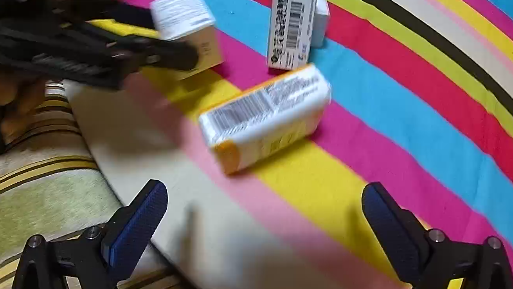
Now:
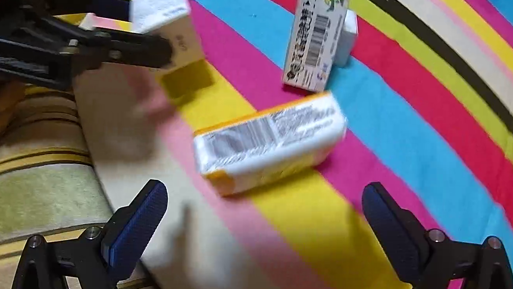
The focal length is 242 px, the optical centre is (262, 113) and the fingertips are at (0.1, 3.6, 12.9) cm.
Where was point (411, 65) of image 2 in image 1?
[383, 40]
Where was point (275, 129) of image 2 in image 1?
[269, 99]
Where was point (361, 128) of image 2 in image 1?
[345, 99]
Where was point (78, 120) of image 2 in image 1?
[77, 129]
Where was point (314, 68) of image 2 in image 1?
[295, 50]
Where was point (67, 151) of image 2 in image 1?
[72, 158]
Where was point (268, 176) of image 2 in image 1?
[268, 145]
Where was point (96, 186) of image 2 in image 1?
[105, 187]
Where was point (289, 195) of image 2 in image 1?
[288, 165]
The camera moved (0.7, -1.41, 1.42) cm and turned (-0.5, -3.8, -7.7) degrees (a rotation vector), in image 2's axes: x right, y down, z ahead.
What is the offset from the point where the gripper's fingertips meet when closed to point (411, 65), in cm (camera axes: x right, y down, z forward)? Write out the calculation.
Match in image 1: (383, 40)
Lens distortion: too large to triangulate
Depth by eye ≈ 20.3 cm
Right of the camera ≈ 14.6 cm
Down from the camera ≈ -4.7 cm
From the fingertips = (right, down, depth) − fingertips = (14.6, -4.7, 20.3) − (0.1, 3.6, 12.9) = (14.5, -8.3, 7.4) cm
Between the fingers? no
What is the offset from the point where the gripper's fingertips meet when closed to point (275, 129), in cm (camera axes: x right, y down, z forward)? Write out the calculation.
Match in image 1: (269, 99)
Lens distortion: small
Corrected for the turn = (269, 99) rotated by (0.5, 3.8, 7.7) degrees = (287, 99)
Shift in y = 99 − 129 = -30 px
Pixels from centre = 99 − 113 = -14 px
Depth = (focal length × move down − pixels from centre × move ahead) ÷ shift = (242 × (-1.41) − (-14) × 1.42) ÷ (-30) = (-341.22 − (-19.88)) ÷ (-30) = -321.34 ÷ (-30) = 10.7 cm
Right of the camera = (x − centre x) × depth ÷ focal length = (275 − 262) × 10.7 ÷ 242 = 0.6 cm
Down from the camera = (y − centre y) × depth ÷ focal length = (129 − 113) × 10.7 ÷ 242 = 0.7 cm
From the fingertips = (right, down, depth) − fingertips = (0.6, 0.7, 10.7) − (0.1, 3.6, 12.9) = (0.5, -2.9, -2.2) cm
Between the fingers? no
